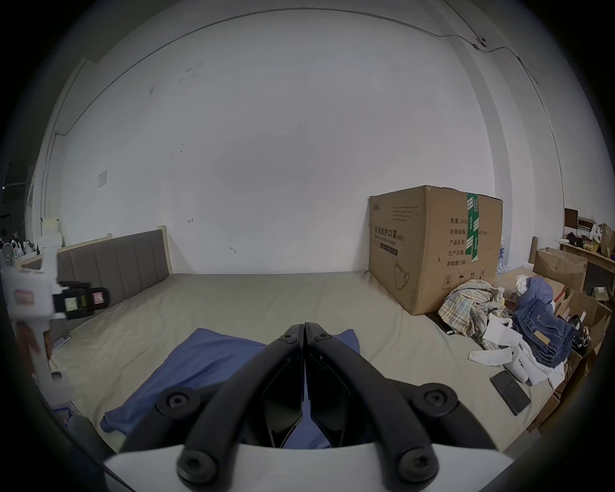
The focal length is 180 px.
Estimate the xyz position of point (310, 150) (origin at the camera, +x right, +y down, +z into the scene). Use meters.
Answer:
(0.019, -0.610, 1.048)

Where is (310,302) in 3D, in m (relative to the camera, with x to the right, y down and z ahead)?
(0.012, 0.246, 0.783)

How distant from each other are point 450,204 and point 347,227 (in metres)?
0.68

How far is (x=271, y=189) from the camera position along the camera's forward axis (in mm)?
1102

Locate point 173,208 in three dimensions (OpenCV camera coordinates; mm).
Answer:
(-1010, -289, 1118)

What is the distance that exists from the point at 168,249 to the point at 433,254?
166.6 centimetres

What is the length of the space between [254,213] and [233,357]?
0.89 m

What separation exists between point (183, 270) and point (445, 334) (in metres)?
1.62

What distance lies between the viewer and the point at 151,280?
0.93 meters

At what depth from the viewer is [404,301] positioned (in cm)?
68.4

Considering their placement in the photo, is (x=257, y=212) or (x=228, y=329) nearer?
(x=228, y=329)

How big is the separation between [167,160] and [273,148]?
2.878ft

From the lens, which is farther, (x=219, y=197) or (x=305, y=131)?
(x=219, y=197)

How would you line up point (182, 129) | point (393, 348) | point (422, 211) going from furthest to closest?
point (182, 129) → point (422, 211) → point (393, 348)

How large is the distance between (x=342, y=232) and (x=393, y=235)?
397 millimetres

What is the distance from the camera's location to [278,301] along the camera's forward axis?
2.592 ft

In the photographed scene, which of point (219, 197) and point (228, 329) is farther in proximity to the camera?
point (219, 197)

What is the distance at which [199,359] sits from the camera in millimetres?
396

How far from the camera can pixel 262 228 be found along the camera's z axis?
115.0 cm

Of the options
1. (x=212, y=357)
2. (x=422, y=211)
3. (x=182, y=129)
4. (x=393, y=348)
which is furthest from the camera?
(x=182, y=129)

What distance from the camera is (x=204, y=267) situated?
1198 millimetres

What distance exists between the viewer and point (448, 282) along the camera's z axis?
1.888 feet

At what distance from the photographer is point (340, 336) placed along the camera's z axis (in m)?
0.52
